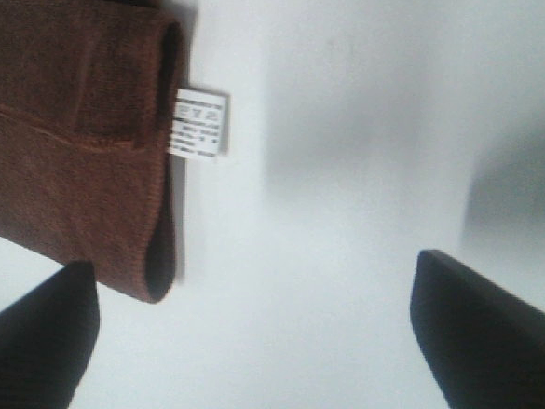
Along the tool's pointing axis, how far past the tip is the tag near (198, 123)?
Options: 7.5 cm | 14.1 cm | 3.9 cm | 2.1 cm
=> 7.5 cm
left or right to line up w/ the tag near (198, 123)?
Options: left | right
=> left
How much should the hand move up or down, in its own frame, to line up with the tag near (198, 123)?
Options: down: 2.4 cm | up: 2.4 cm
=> up: 2.4 cm
